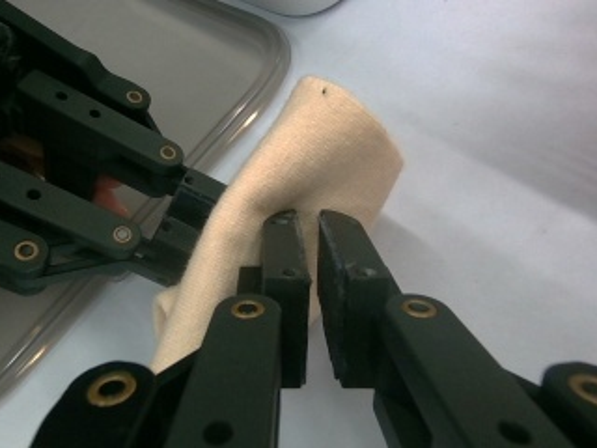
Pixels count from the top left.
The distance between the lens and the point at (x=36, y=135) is 12 centimetres.
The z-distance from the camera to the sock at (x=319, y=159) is 9 centimetres.
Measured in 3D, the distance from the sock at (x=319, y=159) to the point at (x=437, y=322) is 4 centimetres.
